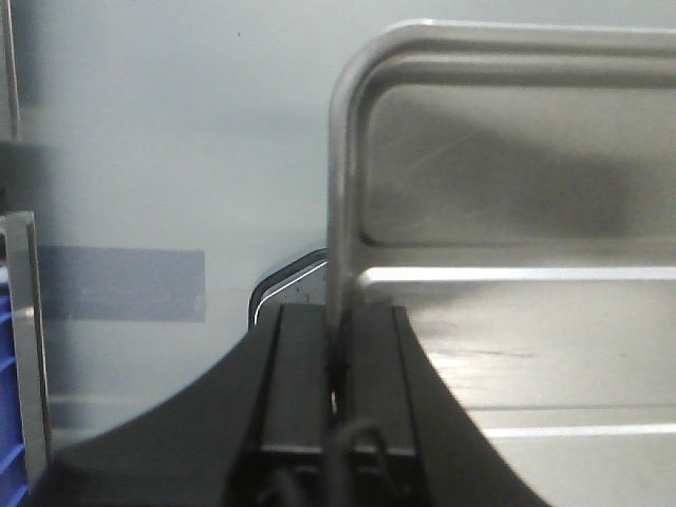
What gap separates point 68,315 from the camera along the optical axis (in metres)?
1.067

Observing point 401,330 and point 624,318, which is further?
point 624,318

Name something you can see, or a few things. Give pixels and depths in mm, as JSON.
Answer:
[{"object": "tray", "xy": [507, 211], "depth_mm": 128}]

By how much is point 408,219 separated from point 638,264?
73 mm

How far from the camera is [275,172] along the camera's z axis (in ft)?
3.229

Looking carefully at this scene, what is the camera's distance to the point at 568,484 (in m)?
0.186

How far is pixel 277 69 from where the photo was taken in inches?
36.64

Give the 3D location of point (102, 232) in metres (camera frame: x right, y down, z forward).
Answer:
(-0.447, 0.005, 1.055)

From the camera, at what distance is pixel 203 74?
0.941 m

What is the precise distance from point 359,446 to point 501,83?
0.303 feet

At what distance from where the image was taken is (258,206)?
98.7 centimetres

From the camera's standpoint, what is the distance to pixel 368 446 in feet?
0.255

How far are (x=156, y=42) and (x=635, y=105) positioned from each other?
89.3 centimetres

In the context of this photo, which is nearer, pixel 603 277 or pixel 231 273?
pixel 603 277

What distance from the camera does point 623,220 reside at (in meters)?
0.141

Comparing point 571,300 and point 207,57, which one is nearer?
point 571,300

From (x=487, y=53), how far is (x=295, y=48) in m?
0.836

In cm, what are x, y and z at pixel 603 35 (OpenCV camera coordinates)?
(6.6, -4.6, 12.4)
